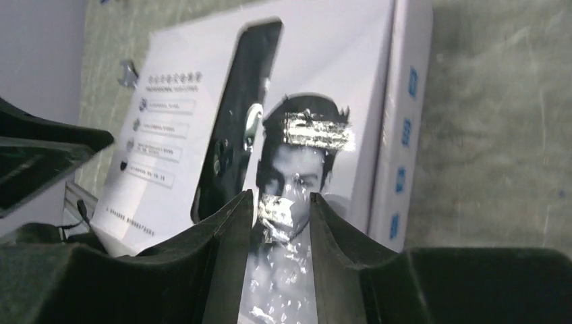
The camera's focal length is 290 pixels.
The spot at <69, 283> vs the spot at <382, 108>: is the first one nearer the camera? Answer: Yes.
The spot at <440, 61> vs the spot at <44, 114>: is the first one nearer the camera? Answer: Yes.
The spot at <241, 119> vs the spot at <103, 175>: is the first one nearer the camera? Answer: Yes.
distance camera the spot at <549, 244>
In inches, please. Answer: 6.3
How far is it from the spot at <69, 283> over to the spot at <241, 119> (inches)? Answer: 6.7
